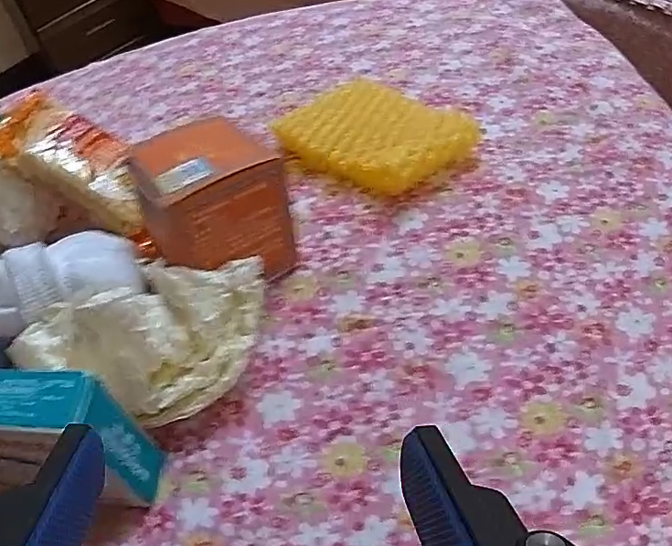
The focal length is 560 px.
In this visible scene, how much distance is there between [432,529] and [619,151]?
7.50 inches

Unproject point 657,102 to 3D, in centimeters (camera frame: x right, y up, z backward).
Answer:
(16.5, 8.5, -24.3)

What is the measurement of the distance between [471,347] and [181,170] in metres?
0.107

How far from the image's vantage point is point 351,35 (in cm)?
33.8

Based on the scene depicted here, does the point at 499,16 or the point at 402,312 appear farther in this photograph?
the point at 499,16

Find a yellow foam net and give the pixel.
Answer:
(376,134)

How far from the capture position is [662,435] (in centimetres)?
14.0

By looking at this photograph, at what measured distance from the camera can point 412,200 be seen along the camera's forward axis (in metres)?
0.222

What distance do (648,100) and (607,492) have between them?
19.9 centimetres

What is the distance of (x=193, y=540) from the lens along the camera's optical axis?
0.143 meters

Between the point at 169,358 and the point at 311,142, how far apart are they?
120 mm

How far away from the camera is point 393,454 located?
6.11 inches

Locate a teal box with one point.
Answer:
[15, 422]

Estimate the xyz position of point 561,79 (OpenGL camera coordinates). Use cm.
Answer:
(12.0, 10.0, -26.6)

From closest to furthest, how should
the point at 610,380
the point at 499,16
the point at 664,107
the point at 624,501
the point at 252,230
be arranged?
the point at 624,501
the point at 610,380
the point at 252,230
the point at 664,107
the point at 499,16

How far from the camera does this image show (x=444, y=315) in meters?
0.184

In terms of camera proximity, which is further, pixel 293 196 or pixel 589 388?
pixel 293 196

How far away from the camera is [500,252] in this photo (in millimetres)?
198

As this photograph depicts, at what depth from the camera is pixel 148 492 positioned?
151 mm
